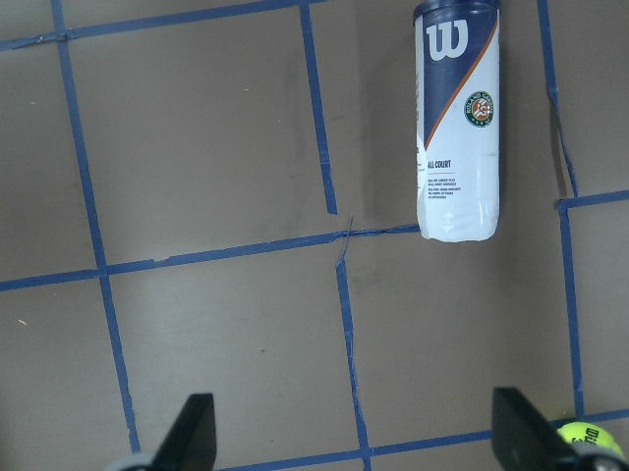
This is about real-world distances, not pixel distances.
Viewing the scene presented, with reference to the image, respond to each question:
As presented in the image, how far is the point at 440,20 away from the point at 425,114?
3.09 inches

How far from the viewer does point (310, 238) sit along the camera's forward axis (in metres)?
0.474

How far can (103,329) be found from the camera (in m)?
0.481

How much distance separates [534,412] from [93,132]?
0.463 m

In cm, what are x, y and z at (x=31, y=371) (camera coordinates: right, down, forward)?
(-30.3, 14.4, 48.5)

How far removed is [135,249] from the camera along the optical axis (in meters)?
0.472

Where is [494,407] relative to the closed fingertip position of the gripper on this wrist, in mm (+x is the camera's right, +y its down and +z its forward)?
(44, -4, -16)

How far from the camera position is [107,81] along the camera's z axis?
17.82 inches

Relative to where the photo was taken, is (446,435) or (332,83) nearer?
(332,83)

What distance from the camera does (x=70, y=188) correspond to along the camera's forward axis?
0.464 m

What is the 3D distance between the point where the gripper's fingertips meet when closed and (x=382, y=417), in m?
0.369

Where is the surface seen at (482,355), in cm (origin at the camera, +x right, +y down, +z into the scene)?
(17.9, 12.8, 49.1)

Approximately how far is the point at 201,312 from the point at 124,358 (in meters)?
0.098

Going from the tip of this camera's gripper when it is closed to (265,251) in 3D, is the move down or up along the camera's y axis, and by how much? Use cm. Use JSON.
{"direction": "up", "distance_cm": 4.3}

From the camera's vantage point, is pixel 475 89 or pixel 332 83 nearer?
pixel 475 89

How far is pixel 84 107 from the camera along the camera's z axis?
0.455 meters

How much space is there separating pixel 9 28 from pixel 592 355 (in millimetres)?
688

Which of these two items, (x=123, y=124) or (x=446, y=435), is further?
(x=446, y=435)

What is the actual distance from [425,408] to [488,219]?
0.737 feet

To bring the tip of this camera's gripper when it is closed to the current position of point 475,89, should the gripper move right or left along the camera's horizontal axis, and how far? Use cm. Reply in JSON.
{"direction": "right", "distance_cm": 12.4}

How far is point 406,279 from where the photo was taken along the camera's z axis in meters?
0.480

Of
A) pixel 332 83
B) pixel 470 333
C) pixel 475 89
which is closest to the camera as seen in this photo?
pixel 475 89

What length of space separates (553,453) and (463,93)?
339 mm

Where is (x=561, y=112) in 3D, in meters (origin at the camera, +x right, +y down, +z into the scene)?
(0.250, -0.127, 0.464)

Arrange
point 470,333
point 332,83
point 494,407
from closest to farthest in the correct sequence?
1. point 494,407
2. point 332,83
3. point 470,333

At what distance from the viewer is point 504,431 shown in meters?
0.136

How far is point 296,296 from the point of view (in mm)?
480
